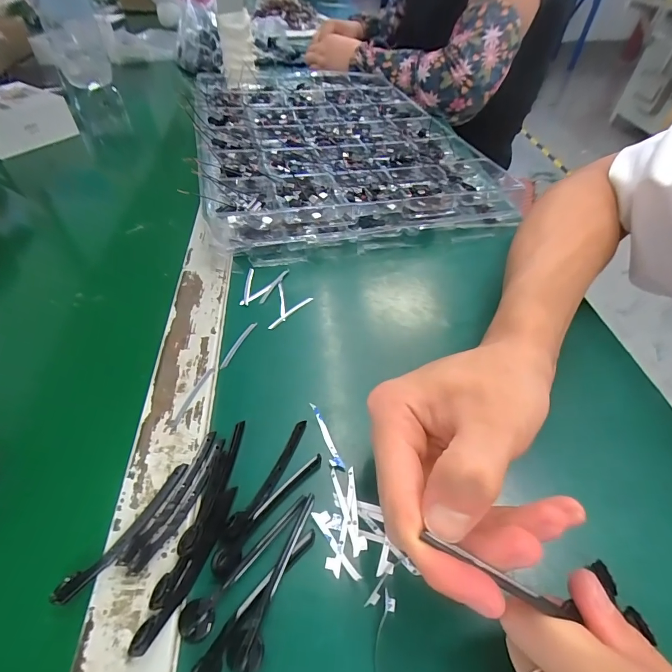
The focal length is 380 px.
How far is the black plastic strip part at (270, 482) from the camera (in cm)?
20.7
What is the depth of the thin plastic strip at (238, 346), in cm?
27.0
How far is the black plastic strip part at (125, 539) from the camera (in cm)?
18.4
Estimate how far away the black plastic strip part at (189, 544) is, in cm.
17.5
